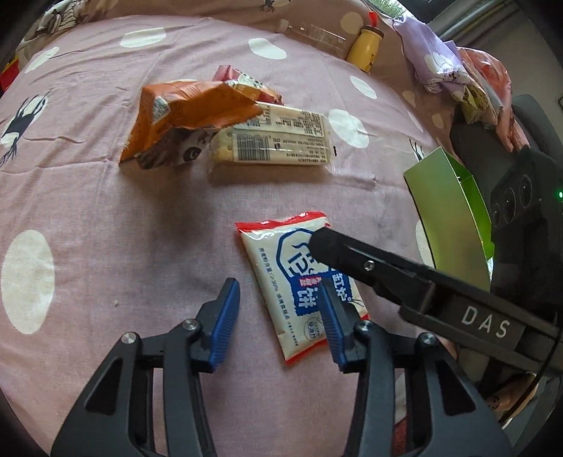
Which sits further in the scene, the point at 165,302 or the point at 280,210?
the point at 280,210

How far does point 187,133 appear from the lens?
0.329 ft

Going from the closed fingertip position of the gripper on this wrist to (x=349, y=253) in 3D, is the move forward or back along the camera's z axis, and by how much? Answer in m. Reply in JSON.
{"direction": "back", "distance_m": 0.036}

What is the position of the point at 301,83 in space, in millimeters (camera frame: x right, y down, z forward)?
(24, -195, 238)

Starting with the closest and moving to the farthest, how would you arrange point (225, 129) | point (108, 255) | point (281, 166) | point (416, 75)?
point (108, 255)
point (225, 129)
point (281, 166)
point (416, 75)

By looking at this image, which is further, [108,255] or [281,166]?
[281,166]

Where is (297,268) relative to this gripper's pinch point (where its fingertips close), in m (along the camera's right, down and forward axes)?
(0.010, -0.011, 0.001)

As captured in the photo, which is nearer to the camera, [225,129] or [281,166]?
[225,129]

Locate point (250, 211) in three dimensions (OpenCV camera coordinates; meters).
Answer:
(-0.022, -0.013, 0.146)

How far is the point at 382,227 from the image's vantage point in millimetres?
197

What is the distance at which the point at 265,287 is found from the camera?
122 millimetres

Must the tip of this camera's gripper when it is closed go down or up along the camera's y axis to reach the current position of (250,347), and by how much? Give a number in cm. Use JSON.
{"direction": "down", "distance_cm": 3.3}

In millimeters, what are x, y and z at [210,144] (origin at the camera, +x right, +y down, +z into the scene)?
(-50, -60, 135)

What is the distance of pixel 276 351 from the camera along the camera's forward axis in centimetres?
11.6

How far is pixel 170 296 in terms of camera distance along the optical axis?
0.105 m

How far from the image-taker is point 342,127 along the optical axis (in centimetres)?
23.3

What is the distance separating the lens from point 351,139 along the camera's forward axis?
23.1 cm

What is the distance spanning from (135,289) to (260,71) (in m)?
0.262

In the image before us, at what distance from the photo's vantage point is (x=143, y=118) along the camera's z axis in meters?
0.096

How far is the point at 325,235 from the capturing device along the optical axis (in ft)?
0.354

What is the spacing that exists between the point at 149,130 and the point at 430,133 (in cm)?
68.4

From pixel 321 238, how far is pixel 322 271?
0.122 feet

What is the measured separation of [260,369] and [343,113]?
0.957 ft

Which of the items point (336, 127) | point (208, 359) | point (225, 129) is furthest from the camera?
point (336, 127)

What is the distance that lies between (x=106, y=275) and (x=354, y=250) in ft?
0.440

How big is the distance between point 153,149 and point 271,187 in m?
0.094

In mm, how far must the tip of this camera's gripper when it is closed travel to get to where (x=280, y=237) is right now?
31
